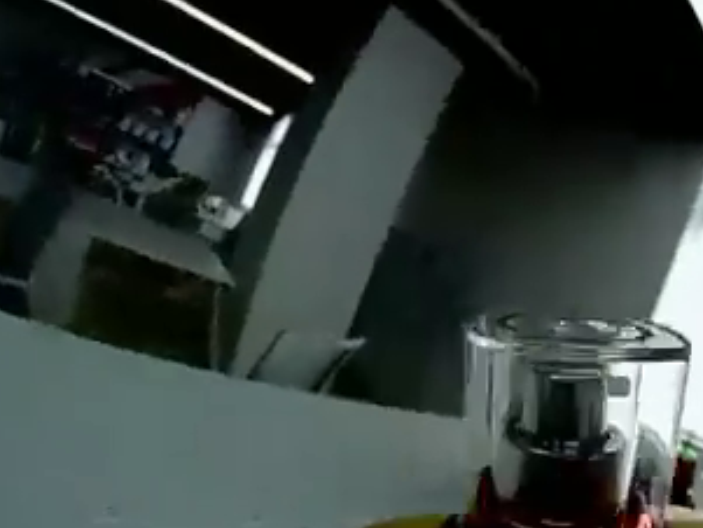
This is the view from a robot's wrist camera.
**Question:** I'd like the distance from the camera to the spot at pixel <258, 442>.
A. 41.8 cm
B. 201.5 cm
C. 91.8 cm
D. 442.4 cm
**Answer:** C.

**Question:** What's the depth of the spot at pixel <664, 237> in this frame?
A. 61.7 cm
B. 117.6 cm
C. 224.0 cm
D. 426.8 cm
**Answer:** C.

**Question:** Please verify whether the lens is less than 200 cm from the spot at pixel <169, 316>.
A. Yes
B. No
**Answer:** B.

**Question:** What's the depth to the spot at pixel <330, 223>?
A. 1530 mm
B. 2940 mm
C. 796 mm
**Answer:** B.

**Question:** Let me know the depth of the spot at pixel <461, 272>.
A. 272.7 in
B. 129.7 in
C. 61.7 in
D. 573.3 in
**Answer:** B.

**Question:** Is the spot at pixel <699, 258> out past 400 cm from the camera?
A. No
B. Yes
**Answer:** A.

